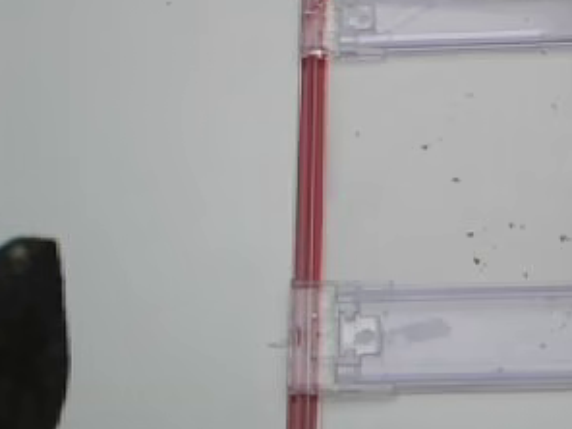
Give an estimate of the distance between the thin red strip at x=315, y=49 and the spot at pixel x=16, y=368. 0.302 m
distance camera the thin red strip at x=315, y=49 0.397 m
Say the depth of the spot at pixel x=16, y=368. 0.111 m
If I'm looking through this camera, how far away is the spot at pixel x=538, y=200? 0.355 m
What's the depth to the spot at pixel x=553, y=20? 0.389 m
